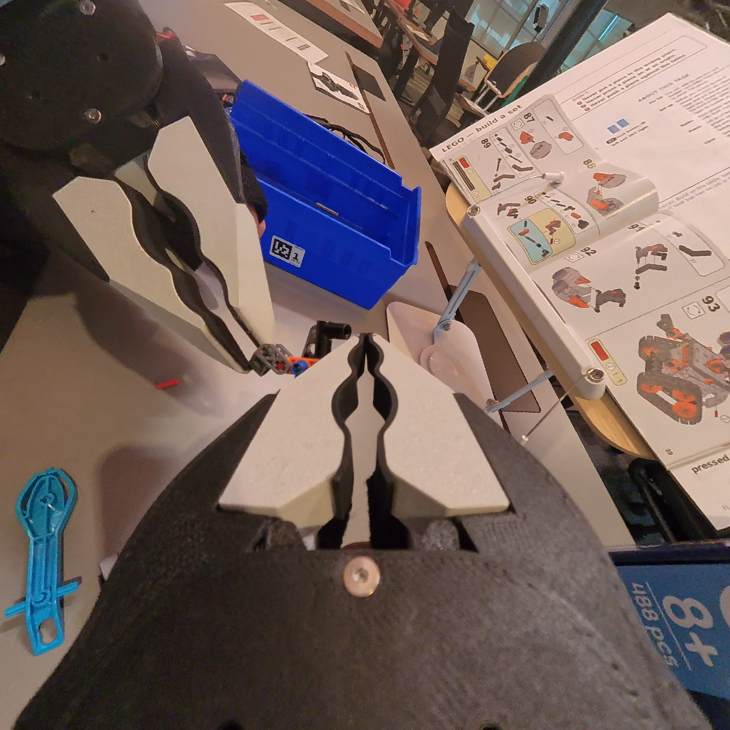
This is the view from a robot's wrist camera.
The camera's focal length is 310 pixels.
Taking depth into account, the surface at <410, 168> and the surface at <462, 195> are 23.9 in apart.
From where the picture was taken, the surface at <667, 638> is about 7.2 in away.
The image puts the surface at <462, 195> at a depth of 13.4 in.
By my estimate, the surface at <18, 226> is 10.1 in from the camera.
By my estimate, the surface at <333, 508> is 2.9 in from the camera.
Measured in 3D, the distance from the surface at <18, 226> to the surface at <667, 638> is 21.7 in.
